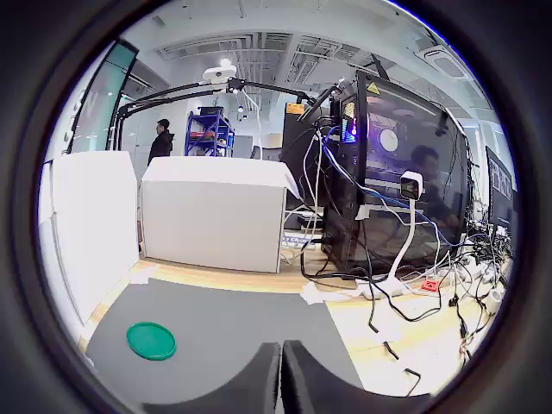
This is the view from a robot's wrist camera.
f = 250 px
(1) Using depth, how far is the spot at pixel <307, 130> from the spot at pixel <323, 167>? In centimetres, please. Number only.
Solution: 10.5
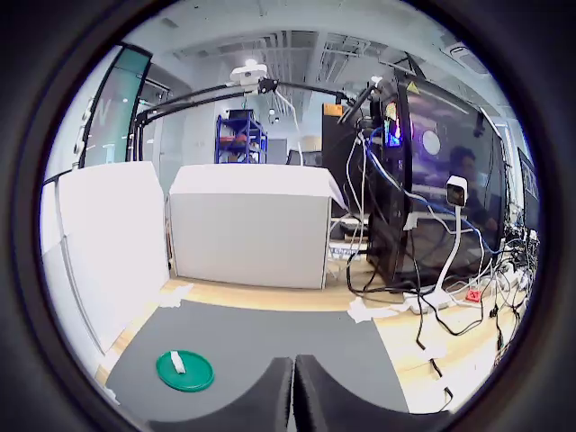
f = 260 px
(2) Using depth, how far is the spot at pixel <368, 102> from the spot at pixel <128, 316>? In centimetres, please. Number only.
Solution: 72.6
